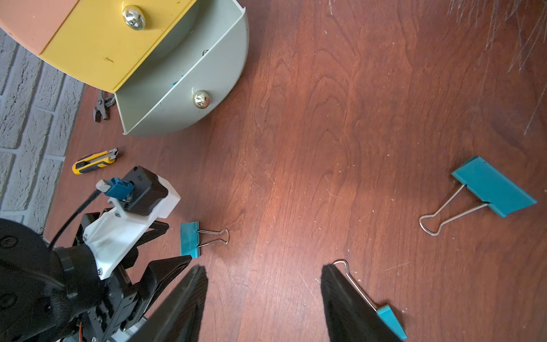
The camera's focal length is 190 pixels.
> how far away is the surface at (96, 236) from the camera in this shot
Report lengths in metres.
0.178 metres
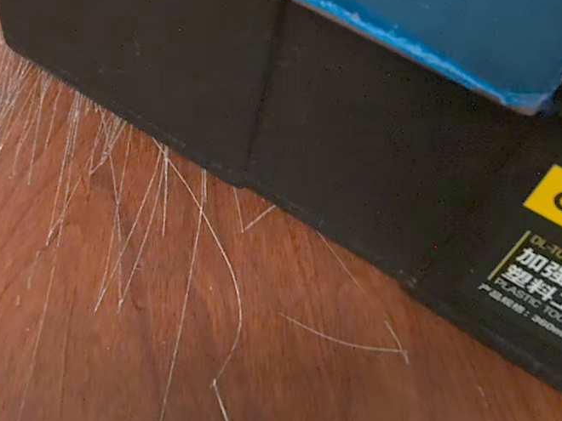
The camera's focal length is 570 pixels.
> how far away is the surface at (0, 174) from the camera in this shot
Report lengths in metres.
0.202 metres
